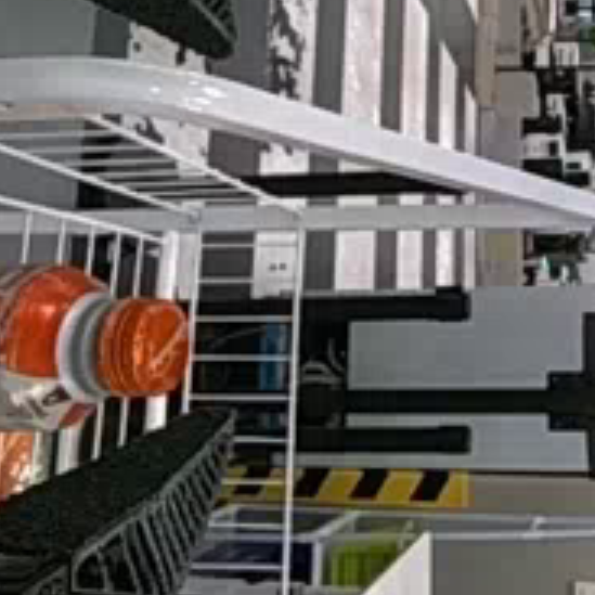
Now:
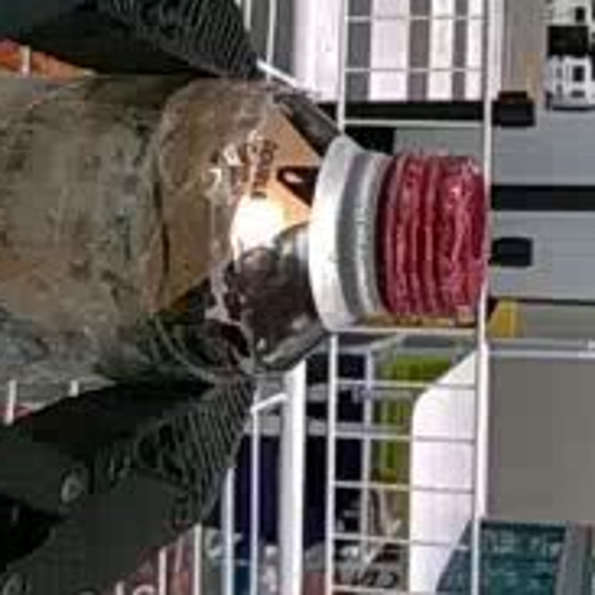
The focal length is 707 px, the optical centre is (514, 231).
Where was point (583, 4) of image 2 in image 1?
[556, 139]
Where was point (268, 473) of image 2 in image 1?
out of view
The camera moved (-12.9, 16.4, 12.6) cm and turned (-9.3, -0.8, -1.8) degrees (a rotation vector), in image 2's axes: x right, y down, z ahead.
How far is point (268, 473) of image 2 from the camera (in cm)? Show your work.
Match in image 1: out of view, so can't triangulate
Depth by eye ≈ 153.3 cm
